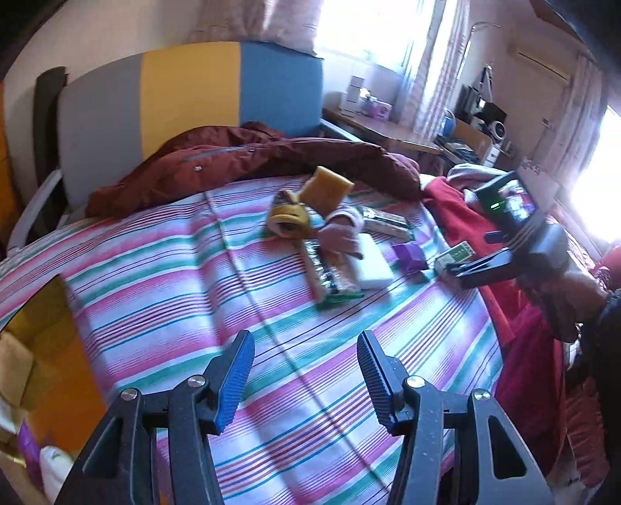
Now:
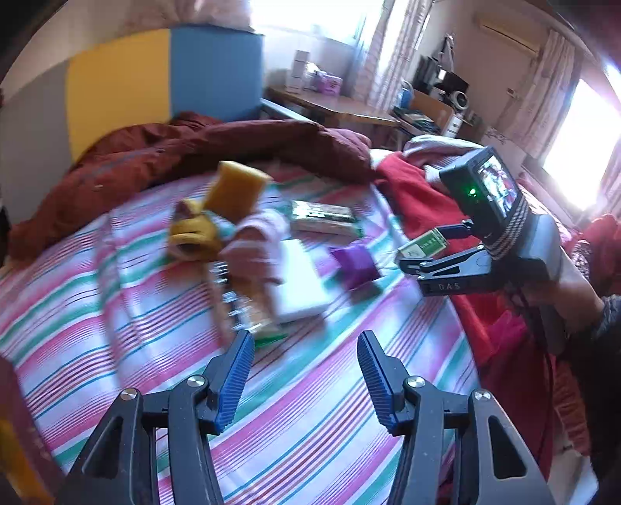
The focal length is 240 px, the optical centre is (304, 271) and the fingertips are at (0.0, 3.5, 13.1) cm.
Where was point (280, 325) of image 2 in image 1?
[360, 288]
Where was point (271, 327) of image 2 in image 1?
[353, 289]
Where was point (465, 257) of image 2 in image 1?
[491, 257]
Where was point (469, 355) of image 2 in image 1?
[494, 337]
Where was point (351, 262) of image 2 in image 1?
[409, 253]
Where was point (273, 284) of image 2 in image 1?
[356, 258]
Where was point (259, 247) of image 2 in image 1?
[348, 230]
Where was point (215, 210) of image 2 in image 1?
[307, 203]
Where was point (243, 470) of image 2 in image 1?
[325, 395]
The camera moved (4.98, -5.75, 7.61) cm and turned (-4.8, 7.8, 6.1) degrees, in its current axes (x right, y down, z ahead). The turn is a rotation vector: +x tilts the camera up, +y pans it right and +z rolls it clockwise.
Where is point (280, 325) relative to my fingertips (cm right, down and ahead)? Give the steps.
Match in image 1: (360, 288)
Lens distortion: small
With the camera's turn undone = (360, 288) rotated by (4.8, -7.8, -6.1) degrees = (327, 264)
Disparity in y = 264 − 325 = -61 px
Pixels from centre = 264 − 271 = -7 px
Depth = (focal length × move down − pixels from centre × move ahead) ÷ disparity = (240 × (-5.75) − (-7) × 7.61) ÷ (-61) = (-1380 − (-53.27)) ÷ (-61) = -1326.73 ÷ (-61) = 21.7 cm
Right of the camera ≈ -2.3 cm
Down from the camera ≈ 5.0 cm
Offset = (right, down, depth) − fingertips = (-2.3, 5.0, 21.7) − (0.0, 3.5, 13.1) = (-2.3, 1.5, 8.6) cm
Between the fingers? no
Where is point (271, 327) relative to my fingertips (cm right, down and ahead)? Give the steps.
Match in image 1: (353, 289)
Lens distortion: small
With the camera's turn undone = (353, 289) rotated by (4.8, -7.8, -6.1) degrees = (320, 265)
Disparity in y = 265 − 327 = -62 px
Pixels from centre = 265 − 271 = -6 px
Depth = (focal length × move down − pixels from centre × move ahead) ÷ disparity = (240 × (-5.75) − (-6) × 7.61) ÷ (-62) = (-1380 − (-45.66)) ÷ (-62) = -1334.34 ÷ (-62) = 21.5 cm
Right of the camera ≈ -3.1 cm
Down from the camera ≈ 5.2 cm
Offset = (right, down, depth) − fingertips = (-3.1, 5.2, 21.5) − (0.0, 3.5, 13.1) = (-3.1, 1.7, 8.4) cm
Between the fingers? no
